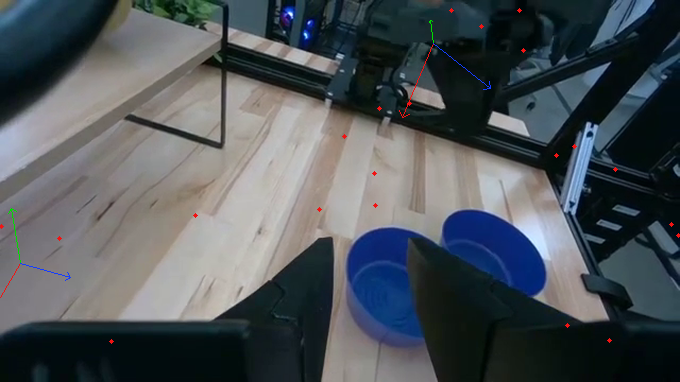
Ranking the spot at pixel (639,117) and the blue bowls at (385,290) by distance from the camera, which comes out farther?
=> spot at pixel (639,117)
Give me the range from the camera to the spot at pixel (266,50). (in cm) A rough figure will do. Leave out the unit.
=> 70
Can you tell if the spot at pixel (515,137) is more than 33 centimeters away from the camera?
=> yep
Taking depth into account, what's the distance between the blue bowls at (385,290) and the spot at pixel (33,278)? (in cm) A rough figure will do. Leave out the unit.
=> 32
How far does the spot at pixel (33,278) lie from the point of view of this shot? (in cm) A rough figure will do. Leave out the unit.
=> 29
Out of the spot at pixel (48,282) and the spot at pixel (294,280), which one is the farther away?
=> spot at pixel (48,282)
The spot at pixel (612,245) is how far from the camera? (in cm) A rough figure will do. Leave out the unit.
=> 70
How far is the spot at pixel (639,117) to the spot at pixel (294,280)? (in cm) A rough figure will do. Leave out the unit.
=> 324
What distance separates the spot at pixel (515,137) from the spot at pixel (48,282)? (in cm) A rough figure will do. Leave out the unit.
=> 71
